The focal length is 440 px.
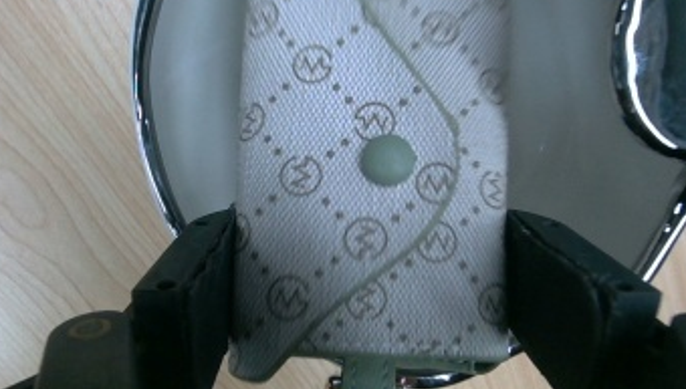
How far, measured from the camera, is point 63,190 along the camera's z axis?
153mm

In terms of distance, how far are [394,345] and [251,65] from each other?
64 mm

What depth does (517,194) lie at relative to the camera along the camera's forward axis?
11.4cm

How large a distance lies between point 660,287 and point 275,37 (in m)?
0.282

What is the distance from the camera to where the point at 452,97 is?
0.295ft

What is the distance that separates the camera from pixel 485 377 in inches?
9.18

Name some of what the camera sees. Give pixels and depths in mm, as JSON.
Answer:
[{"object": "patterned grey pouch", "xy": [360, 202], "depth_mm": 86}]

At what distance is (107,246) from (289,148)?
11.1 centimetres

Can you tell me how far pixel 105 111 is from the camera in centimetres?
15.3

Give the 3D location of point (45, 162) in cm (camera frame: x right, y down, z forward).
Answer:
(-10.4, -1.1, 15.0)

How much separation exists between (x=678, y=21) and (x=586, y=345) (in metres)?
0.056

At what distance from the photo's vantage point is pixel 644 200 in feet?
0.331

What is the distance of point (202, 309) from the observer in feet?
0.231

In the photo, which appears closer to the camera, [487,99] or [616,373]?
[616,373]

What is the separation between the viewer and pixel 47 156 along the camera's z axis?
15.0 cm

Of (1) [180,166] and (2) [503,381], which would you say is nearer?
(1) [180,166]

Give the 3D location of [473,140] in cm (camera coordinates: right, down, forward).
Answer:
(2.6, -1.1, 8.9)
